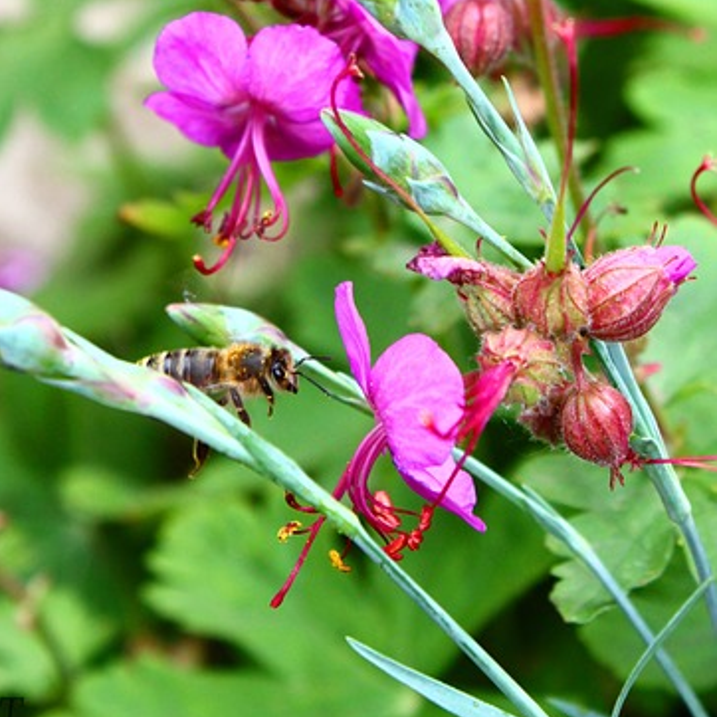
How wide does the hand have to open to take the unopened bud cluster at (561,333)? Roughly 0.8in
